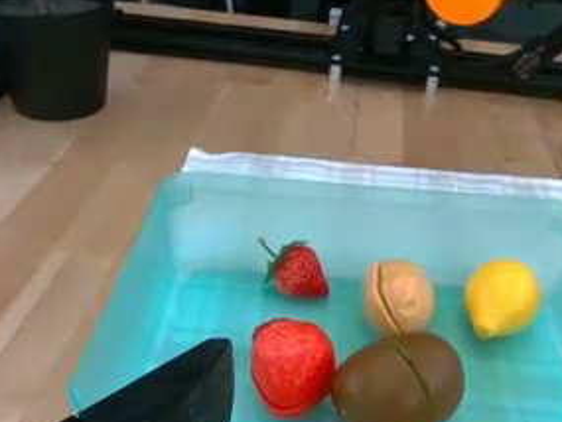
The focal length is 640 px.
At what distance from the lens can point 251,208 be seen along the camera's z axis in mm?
397

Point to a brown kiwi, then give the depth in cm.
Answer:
(395, 383), 28.5 cm

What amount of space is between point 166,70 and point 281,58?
0.416ft

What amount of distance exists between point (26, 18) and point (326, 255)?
0.322 m

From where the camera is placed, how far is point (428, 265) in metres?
0.408

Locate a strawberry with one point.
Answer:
[290,269]

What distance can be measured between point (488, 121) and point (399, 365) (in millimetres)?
428

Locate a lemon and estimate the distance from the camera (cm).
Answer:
(501, 296), 35.1 cm

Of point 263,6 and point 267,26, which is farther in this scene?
point 263,6

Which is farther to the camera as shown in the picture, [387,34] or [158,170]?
[387,34]

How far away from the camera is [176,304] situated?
0.392m

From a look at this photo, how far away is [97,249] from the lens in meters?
0.443

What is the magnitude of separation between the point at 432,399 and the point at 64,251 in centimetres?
27.1

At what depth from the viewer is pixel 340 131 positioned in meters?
0.612

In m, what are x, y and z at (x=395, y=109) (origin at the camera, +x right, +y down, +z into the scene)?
(0.120, -0.104, 0.663)

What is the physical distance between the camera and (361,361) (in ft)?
0.973

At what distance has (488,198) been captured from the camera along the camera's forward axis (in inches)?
15.26

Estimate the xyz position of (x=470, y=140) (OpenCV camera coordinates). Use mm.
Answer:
(183, -67, 609)

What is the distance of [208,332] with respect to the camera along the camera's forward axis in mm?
373

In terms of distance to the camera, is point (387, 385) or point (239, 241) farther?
point (239, 241)

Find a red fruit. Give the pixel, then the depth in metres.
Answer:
[290, 363], 0.300 metres
